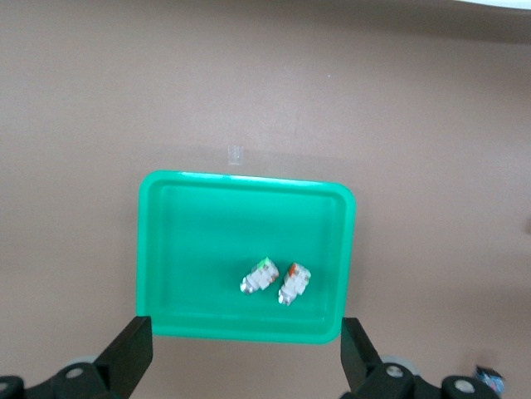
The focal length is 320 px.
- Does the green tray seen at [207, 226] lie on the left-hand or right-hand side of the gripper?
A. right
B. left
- B
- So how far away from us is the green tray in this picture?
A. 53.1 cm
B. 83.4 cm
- A
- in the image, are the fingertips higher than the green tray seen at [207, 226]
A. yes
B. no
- B
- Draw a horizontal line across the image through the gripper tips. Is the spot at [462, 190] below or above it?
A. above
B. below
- A
